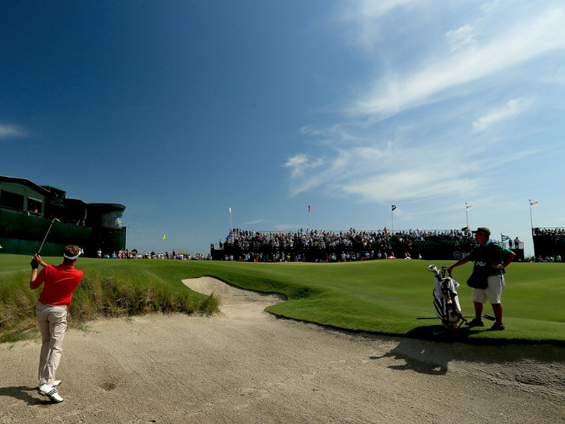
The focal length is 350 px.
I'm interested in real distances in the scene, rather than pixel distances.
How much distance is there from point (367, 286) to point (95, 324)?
1270 centimetres

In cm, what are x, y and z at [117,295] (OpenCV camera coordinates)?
(-503, 252, 1013)

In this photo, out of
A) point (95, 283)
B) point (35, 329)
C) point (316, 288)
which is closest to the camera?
point (35, 329)

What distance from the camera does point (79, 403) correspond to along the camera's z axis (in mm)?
4939

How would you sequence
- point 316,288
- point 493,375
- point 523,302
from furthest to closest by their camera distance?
point 316,288, point 523,302, point 493,375

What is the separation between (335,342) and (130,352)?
4.65 metres

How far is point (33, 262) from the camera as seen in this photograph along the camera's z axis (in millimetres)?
5403

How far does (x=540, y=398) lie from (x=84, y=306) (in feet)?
32.8

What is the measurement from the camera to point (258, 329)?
31.5 feet

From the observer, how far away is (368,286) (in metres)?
17.9

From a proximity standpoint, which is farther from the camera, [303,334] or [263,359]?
[303,334]

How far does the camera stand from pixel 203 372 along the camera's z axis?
21.0ft

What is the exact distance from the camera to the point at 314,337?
8.86m

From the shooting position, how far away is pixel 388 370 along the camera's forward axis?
6770mm

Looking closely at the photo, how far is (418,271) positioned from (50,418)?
65.3ft

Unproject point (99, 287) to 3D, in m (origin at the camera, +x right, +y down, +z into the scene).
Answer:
(-5.42, 2.23, 9.82)

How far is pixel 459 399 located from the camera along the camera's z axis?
5696 mm

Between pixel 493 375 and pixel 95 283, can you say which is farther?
pixel 95 283

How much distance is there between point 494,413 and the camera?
5.27 meters

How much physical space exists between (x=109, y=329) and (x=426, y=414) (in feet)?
24.0

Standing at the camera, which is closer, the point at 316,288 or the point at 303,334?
the point at 303,334

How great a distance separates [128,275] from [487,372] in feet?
36.2

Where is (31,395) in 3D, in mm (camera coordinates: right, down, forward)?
(-3928, 2868, 5115)
